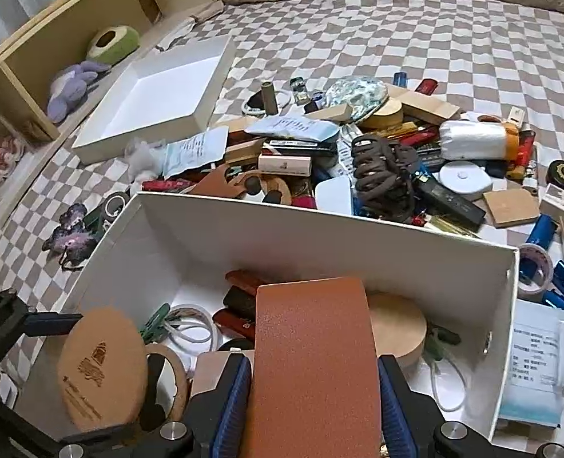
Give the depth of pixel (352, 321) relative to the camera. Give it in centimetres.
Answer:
Somewhere near 11.7 centimetres.
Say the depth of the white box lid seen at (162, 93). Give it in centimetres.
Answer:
67.1 centimetres, roughly.
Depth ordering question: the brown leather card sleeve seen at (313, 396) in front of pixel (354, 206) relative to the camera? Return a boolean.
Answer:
true
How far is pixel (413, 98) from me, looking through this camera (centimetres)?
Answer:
I'd estimate 39.4 centimetres.
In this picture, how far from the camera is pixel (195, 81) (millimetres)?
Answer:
Maybe 647 millimetres.
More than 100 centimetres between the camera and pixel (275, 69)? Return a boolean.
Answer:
false
